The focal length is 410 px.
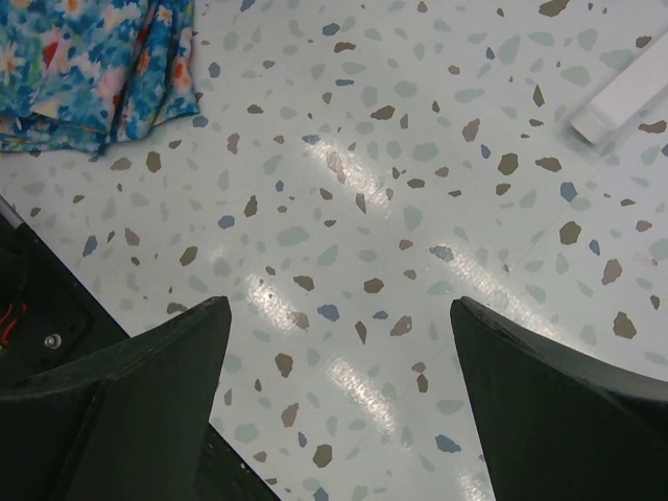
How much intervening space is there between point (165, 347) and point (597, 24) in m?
0.397

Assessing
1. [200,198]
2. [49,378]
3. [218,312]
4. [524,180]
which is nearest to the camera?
[49,378]

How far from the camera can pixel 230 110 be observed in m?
0.375

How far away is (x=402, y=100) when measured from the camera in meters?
0.347

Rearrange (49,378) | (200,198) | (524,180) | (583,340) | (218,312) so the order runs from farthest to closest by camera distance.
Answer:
(200,198), (524,180), (583,340), (218,312), (49,378)

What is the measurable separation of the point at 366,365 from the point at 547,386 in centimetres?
25.5

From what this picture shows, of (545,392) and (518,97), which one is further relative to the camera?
(518,97)

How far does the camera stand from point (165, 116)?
373 mm

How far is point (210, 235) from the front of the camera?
0.363 meters

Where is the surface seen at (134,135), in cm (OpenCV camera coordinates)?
(-18.8, -11.0, 36.8)

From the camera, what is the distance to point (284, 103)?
1.201 ft

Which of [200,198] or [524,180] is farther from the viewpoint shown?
[200,198]

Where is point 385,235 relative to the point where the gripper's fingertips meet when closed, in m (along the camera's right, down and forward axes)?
(0.037, -0.035, 0.187)

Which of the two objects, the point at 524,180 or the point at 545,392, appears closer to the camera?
the point at 545,392

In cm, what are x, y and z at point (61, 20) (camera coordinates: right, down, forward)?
(-26.2, -22.0, 37.8)

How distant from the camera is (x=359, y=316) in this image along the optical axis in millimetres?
332

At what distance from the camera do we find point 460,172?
1.090 feet

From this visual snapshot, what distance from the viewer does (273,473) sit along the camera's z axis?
0.329m

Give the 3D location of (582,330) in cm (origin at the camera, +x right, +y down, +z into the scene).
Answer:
(17.9, 5.5, 30.3)

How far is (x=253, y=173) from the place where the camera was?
1.192 feet

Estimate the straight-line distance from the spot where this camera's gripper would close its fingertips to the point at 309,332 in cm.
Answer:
19.5

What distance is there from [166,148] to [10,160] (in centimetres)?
17.5

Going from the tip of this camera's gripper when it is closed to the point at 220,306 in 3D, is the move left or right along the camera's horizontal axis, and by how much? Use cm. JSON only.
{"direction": "left", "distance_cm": 3.9}

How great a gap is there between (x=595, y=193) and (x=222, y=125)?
0.318 m

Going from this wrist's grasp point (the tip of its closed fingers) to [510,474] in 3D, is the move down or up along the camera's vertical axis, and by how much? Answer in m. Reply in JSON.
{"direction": "down", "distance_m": 0.035}

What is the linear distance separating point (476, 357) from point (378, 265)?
0.213 metres

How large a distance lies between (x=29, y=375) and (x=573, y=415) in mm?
440
